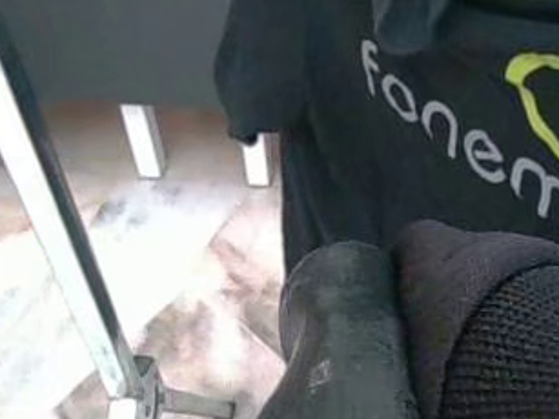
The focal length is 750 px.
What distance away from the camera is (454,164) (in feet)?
1.113

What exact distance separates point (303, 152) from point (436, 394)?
1.456 feet

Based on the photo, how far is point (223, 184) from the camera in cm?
130.0

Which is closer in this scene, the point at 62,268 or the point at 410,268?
the point at 410,268

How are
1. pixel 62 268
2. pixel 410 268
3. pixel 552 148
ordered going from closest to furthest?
pixel 410 268
pixel 552 148
pixel 62 268

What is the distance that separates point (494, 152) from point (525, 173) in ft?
0.057

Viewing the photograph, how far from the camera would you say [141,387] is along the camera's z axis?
2.047ft

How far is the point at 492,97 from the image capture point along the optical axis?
28.4 centimetres

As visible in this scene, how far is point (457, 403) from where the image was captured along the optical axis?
0.060 meters

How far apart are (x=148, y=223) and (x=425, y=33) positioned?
1.004 metres

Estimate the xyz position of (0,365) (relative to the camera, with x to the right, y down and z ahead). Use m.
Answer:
(-0.376, 0.213, 1.043)

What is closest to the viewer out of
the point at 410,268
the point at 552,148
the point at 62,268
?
the point at 410,268

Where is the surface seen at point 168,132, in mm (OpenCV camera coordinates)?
(-203, -144, 1422)

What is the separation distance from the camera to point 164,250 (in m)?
1.193

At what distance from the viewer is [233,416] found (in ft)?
3.108

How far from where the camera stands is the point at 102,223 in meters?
1.254

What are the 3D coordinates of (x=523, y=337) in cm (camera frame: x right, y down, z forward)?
(2.1, 1.1, 6.1)

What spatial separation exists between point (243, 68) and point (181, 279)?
699mm

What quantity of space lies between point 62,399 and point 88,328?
0.496 meters

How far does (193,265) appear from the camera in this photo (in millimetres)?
1166
